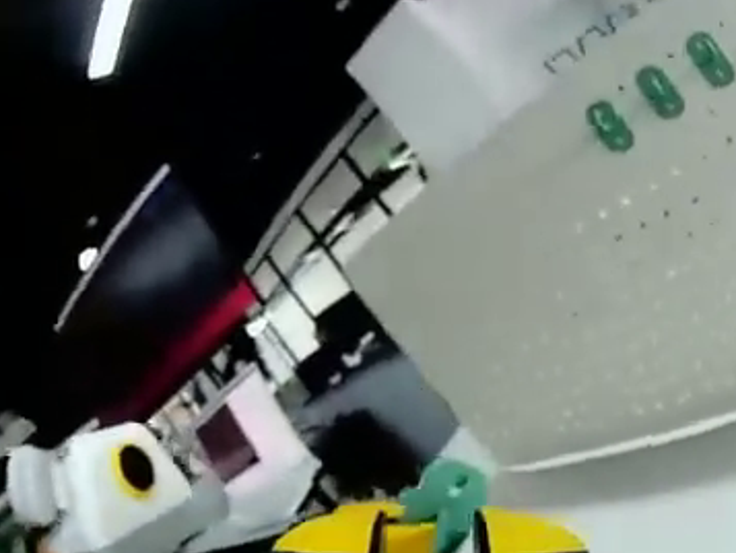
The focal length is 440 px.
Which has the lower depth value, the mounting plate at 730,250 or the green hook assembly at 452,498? The green hook assembly.
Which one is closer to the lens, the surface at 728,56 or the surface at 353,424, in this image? The surface at 728,56.
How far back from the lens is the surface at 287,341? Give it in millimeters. 6191 mm.
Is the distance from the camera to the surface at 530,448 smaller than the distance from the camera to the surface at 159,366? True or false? True.
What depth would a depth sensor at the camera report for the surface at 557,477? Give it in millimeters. 462 mm.
